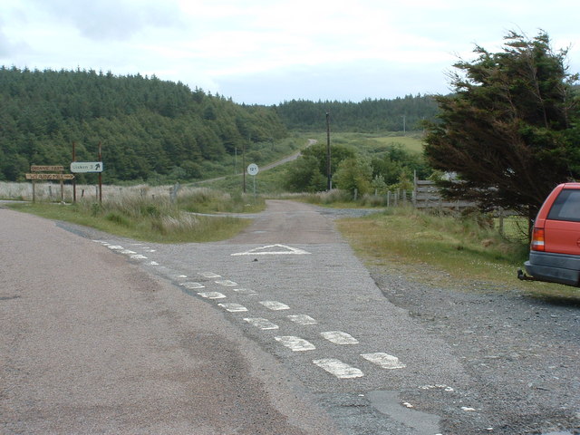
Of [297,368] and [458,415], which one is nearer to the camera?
[458,415]

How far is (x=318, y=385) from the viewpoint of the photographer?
215 inches

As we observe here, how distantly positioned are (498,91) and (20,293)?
1057cm

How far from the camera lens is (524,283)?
11.5 m

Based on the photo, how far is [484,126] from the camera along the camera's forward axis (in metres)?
14.7

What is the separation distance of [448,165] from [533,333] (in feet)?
28.7

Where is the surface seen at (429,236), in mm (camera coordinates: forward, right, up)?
(19812, 4217, -591)

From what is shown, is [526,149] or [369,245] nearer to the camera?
[526,149]

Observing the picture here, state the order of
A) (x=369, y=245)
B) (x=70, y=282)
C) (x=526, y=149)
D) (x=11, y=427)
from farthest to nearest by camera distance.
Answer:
(x=369, y=245), (x=526, y=149), (x=70, y=282), (x=11, y=427)

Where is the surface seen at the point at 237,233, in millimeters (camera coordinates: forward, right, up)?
(22156, -1766, -538)

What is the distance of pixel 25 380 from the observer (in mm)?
5578

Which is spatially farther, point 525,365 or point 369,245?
point 369,245

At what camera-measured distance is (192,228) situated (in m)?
21.2

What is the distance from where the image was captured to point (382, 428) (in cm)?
455

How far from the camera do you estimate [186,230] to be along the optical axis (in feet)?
68.6

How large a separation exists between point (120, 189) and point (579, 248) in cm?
3610

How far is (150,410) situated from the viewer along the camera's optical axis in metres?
4.88

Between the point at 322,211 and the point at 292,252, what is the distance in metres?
21.2

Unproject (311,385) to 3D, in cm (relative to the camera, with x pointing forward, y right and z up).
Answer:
(545, 18, -140)

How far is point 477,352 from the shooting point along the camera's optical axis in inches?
257

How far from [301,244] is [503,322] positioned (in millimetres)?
10068

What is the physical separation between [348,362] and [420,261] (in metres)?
8.51

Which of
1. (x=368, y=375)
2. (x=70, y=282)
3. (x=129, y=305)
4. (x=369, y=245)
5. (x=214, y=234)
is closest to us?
(x=368, y=375)
